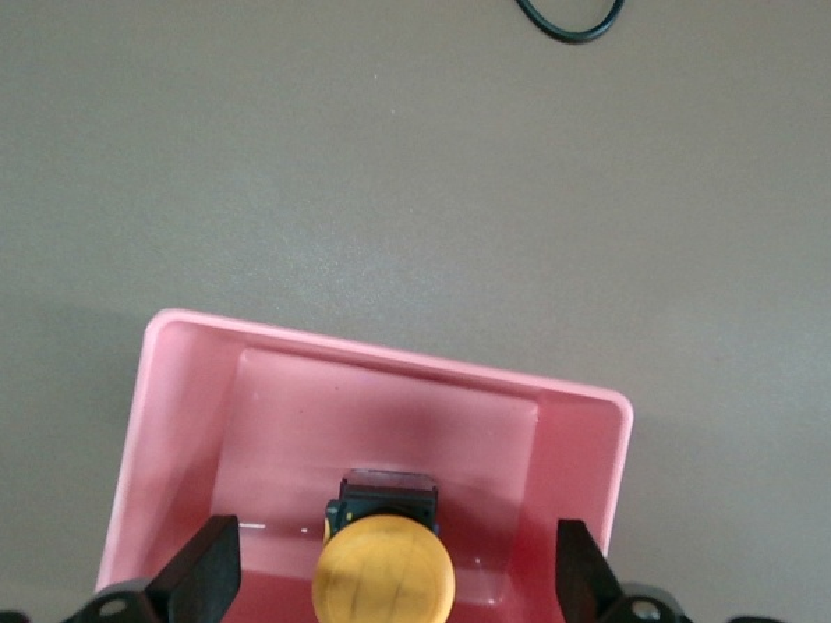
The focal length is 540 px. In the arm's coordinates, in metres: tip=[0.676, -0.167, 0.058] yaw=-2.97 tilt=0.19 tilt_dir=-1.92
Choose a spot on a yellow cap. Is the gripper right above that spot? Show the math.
Yellow cap: at (384, 584)
Spot straight below the gripper: (402, 533)
Offset right in the image ≈ -0.005 m
Offset up in the image ≈ -0.008 m
Image right, in the arm's axes = (cos(yaw), sin(yaw)) = (cos(-2.97), sin(-2.97)) = (-0.985, -0.171)
Image up, in the arm's axes = (-sin(yaw), cos(yaw)) = (0.171, -0.985)
Move = offset right × image right + offset up × image up = -0.005 × (-0.985, -0.171) + (-0.008) × (0.171, -0.985) = (0.004, 0.009) m
Target = tip + move = (0.676, -0.167) + (0.004, 0.009) = (0.680, -0.158) m
Distance to move = √(0.004² + 0.009²) = 0.010 m
Lined up (within 0.02 m)? 0.010 < 0.02, so yes
